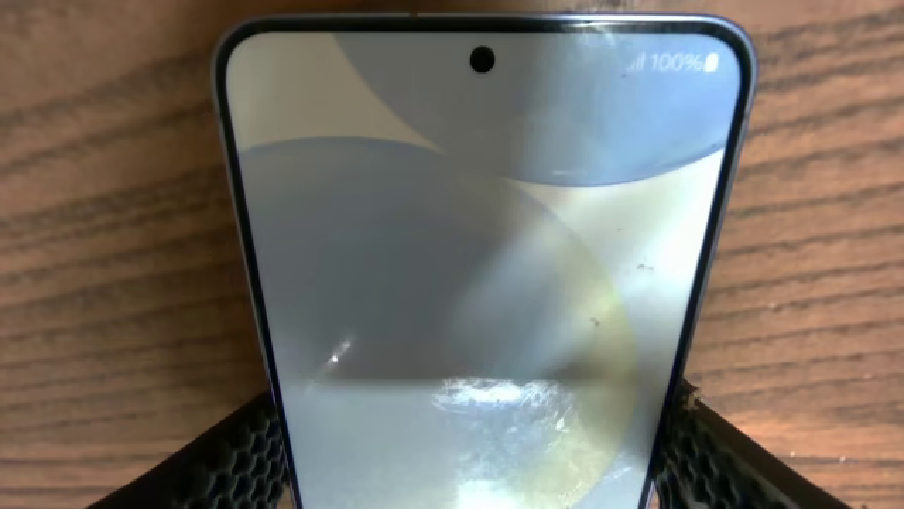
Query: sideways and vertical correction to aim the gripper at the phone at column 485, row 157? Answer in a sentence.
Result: The lateral and vertical move bringing the gripper in line with the phone is 0.6 centimetres right and 5.6 centimetres up.
